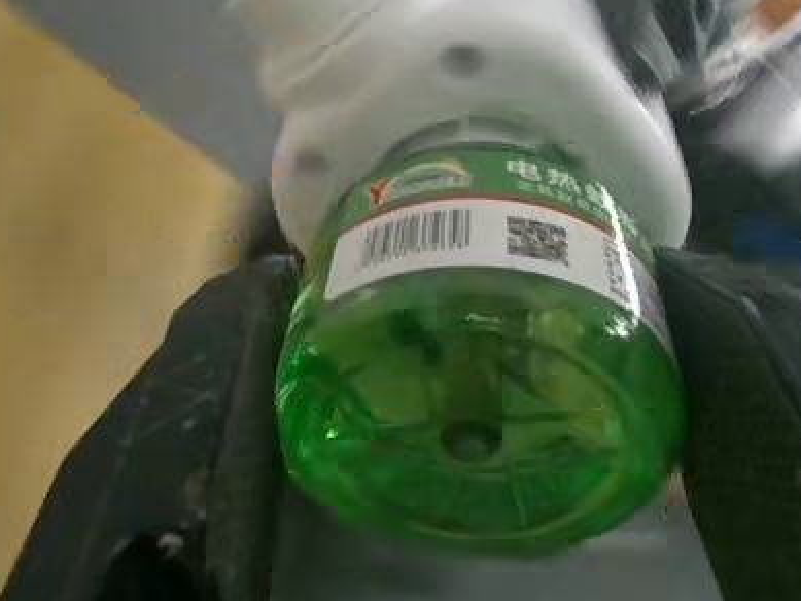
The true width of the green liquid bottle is 0.036 m.
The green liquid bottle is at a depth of 0.075 m.
